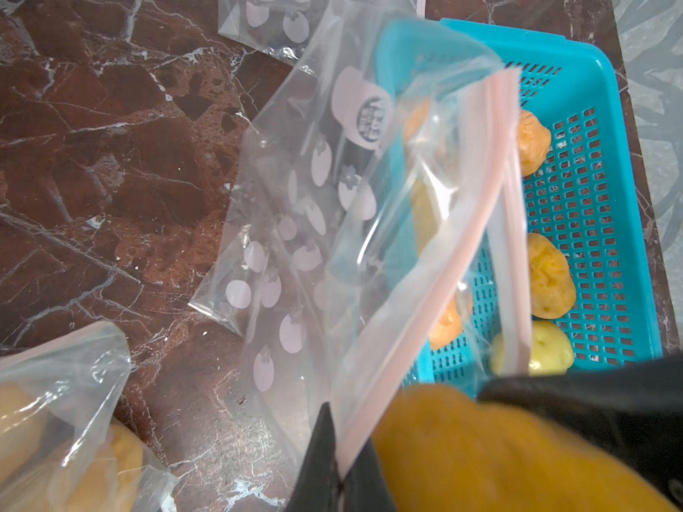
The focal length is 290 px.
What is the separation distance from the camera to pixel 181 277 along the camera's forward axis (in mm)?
253

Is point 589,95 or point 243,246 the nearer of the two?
point 243,246

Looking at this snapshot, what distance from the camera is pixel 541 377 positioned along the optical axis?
0.295ft

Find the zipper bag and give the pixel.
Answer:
(310, 222)

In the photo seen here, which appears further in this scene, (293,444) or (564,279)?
(564,279)

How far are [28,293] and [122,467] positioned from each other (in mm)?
145

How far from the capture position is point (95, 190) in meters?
0.239

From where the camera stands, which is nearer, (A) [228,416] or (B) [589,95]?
(A) [228,416]

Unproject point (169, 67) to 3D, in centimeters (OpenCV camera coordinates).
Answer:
(-15.8, -16.2, 26.2)

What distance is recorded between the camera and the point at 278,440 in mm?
267

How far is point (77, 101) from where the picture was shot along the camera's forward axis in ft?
0.783

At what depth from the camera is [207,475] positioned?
0.817ft

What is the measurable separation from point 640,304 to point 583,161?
145 millimetres

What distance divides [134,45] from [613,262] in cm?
49.9

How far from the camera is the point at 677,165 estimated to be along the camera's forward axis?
1.548 feet

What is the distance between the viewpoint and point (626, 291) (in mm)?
285

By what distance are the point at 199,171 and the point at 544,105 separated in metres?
0.374

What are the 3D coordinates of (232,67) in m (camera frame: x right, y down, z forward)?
(-0.106, -0.172, 0.278)
